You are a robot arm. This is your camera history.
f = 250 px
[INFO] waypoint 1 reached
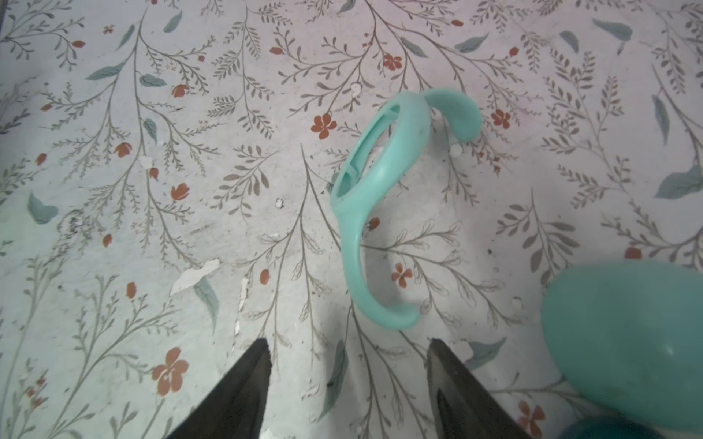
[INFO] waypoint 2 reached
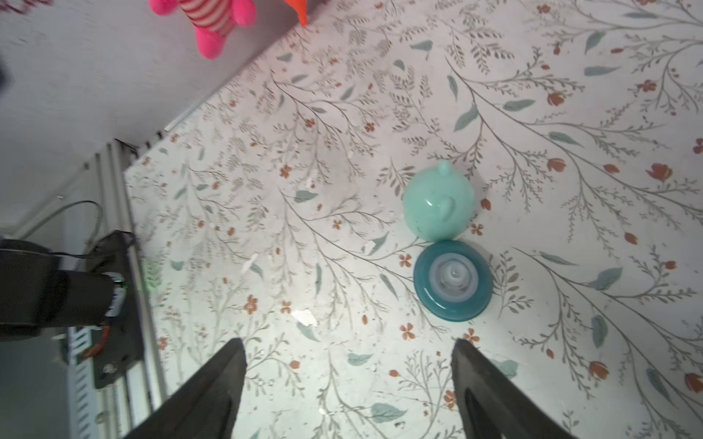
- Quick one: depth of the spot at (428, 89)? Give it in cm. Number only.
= 31.2
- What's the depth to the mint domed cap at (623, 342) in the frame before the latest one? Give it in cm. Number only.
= 9.9
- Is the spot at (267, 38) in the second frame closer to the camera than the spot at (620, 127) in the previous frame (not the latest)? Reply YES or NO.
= NO
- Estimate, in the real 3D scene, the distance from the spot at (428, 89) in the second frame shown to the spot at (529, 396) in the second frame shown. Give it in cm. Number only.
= 30.8
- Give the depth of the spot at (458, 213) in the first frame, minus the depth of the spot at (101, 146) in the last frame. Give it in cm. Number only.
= -33.7
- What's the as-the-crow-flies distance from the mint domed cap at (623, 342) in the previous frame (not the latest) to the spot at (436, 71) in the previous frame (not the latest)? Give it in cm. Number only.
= 18.1
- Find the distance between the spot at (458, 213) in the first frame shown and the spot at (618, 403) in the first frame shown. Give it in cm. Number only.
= 10.2
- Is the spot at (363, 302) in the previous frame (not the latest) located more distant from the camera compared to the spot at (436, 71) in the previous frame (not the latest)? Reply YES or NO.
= NO
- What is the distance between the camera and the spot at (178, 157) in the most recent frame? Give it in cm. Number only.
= 41.3
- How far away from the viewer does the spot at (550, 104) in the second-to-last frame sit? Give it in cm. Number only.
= 17.8
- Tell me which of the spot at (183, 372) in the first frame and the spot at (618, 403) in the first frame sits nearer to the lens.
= spot at (618, 403) in the first frame
